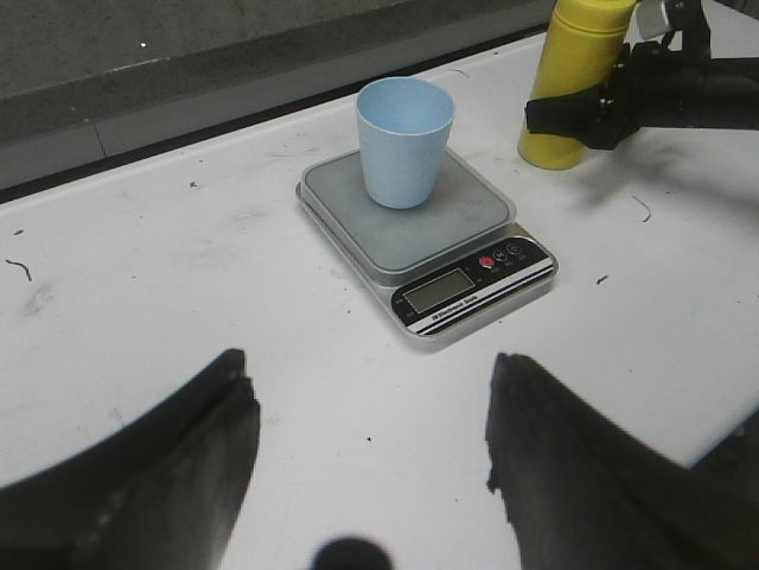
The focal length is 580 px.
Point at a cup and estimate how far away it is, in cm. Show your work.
Pixel: (404, 113)
Edges: (404, 77), (404, 208)
Span in the image = 208 - 77 = 131 px
Real span: about 10.1 cm
Distance from the camera = focal length * real span / span in the image = 580 * 10.1 / 131 = 44.7 cm
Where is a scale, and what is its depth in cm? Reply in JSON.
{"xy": [448, 264], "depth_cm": 45.8}
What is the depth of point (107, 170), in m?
0.55
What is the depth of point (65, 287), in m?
0.45
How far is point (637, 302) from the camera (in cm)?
47.0
